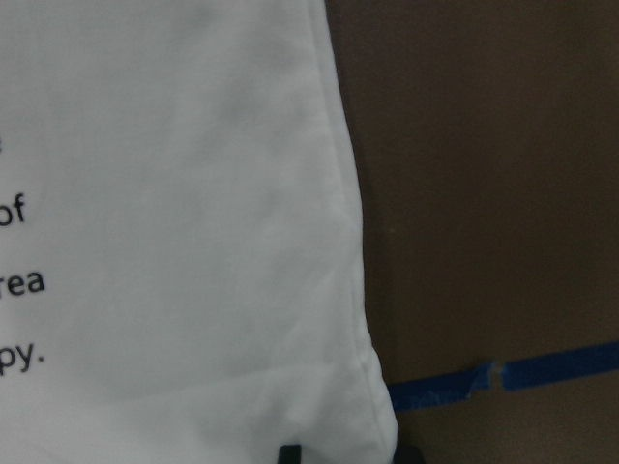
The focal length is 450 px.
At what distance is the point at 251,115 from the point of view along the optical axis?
0.14 meters

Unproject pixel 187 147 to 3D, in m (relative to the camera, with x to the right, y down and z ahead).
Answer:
(-0.038, -0.026, 0.138)

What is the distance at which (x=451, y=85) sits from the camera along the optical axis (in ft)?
0.46

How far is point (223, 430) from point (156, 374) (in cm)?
2.9

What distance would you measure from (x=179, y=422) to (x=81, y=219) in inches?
2.88

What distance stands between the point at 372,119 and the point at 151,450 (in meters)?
0.13

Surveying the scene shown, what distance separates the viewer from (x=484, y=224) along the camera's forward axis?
0.475ft

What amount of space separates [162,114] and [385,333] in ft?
0.33

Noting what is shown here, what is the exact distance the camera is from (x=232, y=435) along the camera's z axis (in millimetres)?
147

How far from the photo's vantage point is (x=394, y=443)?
14.6 centimetres

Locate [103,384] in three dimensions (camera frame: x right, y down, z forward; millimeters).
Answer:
(-68, 50, 146)

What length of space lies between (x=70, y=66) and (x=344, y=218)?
9.6 cm

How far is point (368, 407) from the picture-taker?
143 mm

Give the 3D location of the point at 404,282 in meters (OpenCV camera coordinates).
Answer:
(0.031, 0.017, 0.146)

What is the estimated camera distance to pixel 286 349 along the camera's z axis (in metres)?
0.14

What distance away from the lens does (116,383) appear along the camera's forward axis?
0.479ft

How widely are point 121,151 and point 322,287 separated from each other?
76mm

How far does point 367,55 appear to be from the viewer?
13.9 centimetres
